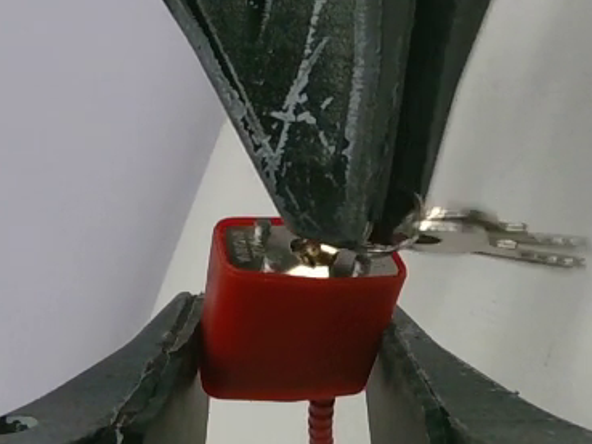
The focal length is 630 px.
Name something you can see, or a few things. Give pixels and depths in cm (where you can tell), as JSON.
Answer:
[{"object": "spare key", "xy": [499, 238]}, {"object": "red lock", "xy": [299, 306], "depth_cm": 10.8}]

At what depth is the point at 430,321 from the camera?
302 millimetres

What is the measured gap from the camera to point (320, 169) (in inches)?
3.59

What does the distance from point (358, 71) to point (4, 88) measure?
554 mm

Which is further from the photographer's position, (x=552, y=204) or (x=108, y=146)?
(x=108, y=146)

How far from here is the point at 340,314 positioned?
0.362 feet

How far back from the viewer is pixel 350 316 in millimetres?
111

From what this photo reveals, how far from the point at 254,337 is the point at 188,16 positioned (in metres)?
0.055

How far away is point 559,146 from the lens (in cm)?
27.4

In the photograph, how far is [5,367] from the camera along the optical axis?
58.8 centimetres

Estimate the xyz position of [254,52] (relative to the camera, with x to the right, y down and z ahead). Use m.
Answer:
(-0.006, -0.025, 0.093)

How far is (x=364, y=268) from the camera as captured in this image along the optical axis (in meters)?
0.108

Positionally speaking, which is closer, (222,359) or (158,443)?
(158,443)

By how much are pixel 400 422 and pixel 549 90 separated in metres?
0.241

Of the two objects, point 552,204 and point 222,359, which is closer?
point 222,359

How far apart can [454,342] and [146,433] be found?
0.760 feet

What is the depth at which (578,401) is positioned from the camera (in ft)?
0.749

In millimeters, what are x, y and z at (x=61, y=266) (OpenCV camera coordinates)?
(-225, 43, 600)
